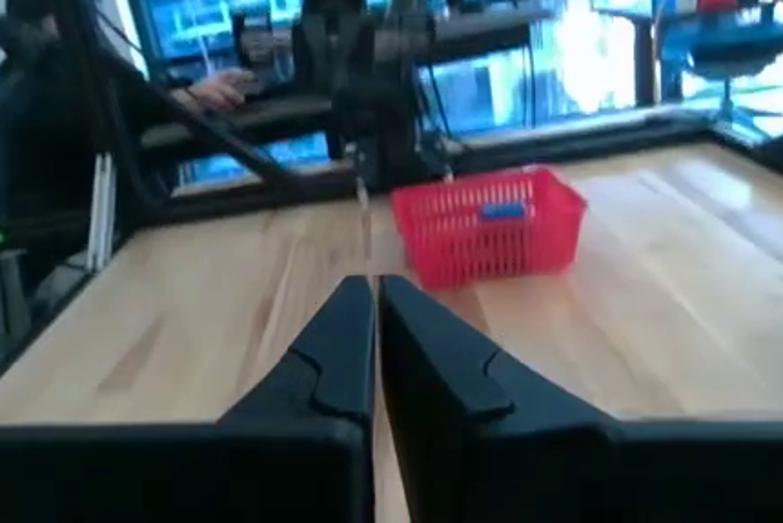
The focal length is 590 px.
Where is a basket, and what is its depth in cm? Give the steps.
Position in the image: (488, 225)
Endpoints: (403, 240), (583, 212)
Apparent size = sqrt((583 - 403)^2 + (240 - 212)^2) = 182 px
True size: about 14.2 cm
Depth = focal length * true size / apparent size = 590 * 14.2 / 182 = 46.0 cm
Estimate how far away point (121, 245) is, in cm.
75.2
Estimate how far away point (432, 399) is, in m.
0.070
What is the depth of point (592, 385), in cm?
35.6
